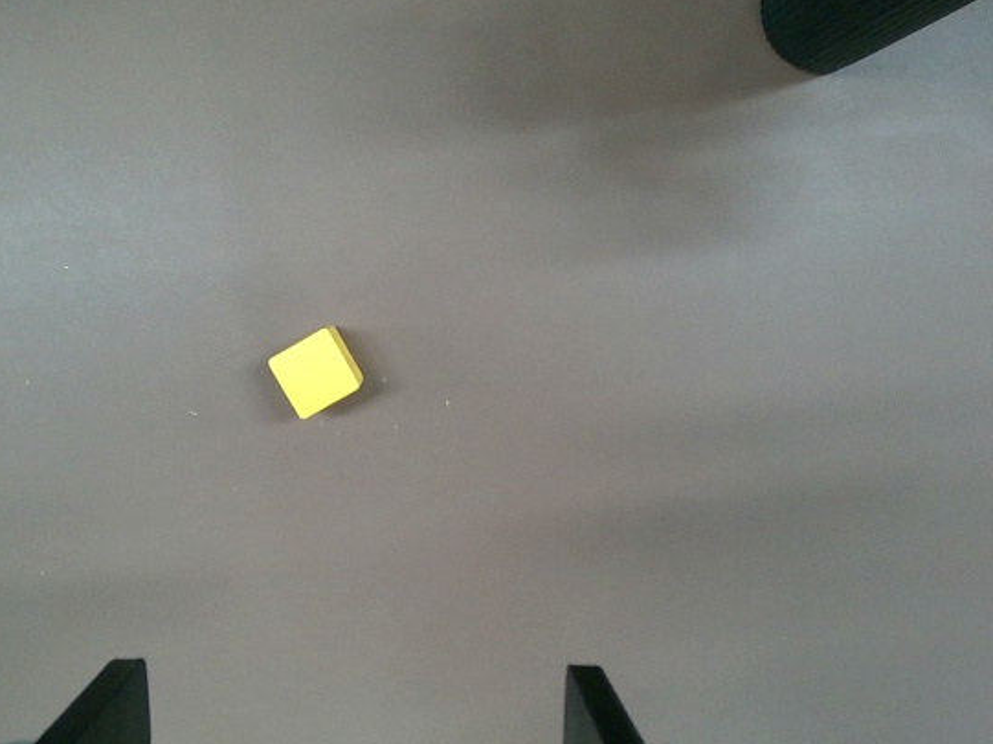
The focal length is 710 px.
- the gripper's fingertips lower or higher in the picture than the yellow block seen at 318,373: lower
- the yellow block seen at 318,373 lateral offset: 0.05 meters left
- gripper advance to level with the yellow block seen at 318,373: 0.35 meters
